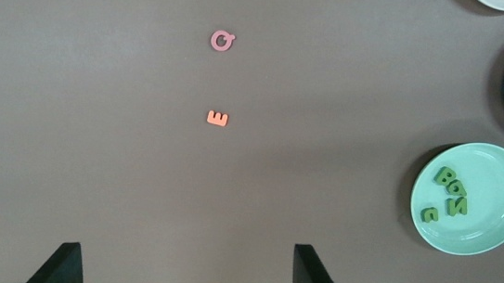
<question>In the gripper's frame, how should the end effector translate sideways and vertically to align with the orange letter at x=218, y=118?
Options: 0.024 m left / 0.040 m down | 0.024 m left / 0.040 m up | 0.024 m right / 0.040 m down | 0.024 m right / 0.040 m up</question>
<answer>0.024 m right / 0.040 m up</answer>
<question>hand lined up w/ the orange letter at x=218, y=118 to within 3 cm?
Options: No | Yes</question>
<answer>No</answer>
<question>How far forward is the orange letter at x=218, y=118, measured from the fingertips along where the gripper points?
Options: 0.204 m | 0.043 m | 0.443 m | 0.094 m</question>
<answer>0.443 m</answer>
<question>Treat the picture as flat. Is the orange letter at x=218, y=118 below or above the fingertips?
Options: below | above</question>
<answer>above</answer>
